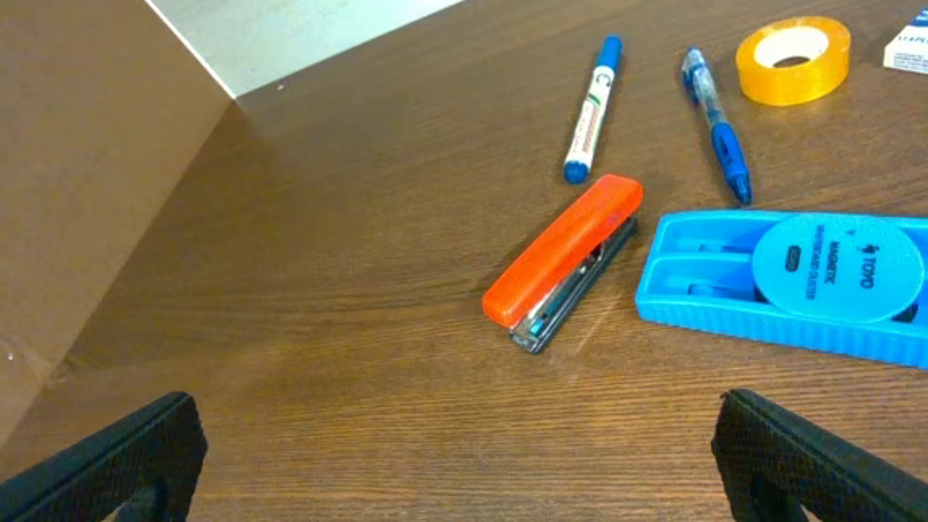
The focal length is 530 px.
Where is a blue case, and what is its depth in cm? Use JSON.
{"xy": [844, 284], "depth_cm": 19.2}
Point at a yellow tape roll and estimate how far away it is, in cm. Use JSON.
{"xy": [783, 83], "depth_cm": 28.6}
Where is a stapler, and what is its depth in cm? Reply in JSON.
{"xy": [535, 294], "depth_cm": 24.1}
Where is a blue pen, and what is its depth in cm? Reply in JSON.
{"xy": [697, 77], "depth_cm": 32.4}
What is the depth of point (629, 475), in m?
0.208
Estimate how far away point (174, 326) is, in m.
0.424
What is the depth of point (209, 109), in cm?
69.1
